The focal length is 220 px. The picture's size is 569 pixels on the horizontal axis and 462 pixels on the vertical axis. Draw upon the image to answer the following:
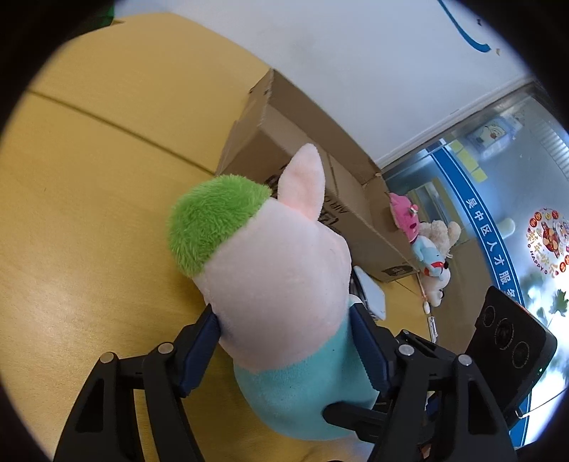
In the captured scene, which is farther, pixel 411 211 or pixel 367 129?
pixel 367 129

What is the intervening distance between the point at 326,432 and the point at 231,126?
0.36 metres

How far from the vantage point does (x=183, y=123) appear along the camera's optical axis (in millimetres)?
218

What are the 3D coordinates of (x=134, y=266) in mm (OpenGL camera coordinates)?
(-110, -15, -132)

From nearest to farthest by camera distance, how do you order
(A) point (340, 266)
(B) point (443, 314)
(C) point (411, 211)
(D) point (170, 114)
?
1. (A) point (340, 266)
2. (D) point (170, 114)
3. (C) point (411, 211)
4. (B) point (443, 314)

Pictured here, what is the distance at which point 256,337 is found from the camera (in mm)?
95

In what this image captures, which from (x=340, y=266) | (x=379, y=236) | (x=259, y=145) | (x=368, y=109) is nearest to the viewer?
(x=340, y=266)

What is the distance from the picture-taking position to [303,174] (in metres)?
0.11

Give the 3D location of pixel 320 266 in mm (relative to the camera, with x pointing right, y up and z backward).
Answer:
(16, -9, -100)

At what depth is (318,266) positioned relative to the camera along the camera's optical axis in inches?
3.90

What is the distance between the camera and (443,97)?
2.274 feet

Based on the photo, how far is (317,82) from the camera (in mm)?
740

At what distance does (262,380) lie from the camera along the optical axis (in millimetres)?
98

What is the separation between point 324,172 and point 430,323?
69.8 centimetres

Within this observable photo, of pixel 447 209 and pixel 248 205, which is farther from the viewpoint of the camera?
pixel 447 209

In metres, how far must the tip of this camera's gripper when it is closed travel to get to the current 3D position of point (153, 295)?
0.10

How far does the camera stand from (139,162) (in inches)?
6.34

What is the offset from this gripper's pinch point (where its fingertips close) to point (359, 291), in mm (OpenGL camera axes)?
(109, -31, -172)

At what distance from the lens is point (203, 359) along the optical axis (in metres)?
0.08

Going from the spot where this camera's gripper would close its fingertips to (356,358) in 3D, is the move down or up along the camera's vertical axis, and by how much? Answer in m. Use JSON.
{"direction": "down", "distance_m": 0.024}

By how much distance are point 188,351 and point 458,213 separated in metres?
1.14

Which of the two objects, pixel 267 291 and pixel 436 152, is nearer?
pixel 267 291

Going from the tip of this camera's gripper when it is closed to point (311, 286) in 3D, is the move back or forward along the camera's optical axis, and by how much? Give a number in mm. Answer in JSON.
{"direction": "back", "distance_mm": 37}

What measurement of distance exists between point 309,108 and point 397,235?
1.205 ft

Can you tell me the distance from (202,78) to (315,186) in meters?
0.36

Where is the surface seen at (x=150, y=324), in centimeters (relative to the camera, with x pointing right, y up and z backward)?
(-9.4, -5.4, -12.4)

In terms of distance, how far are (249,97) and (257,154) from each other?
0.29 meters
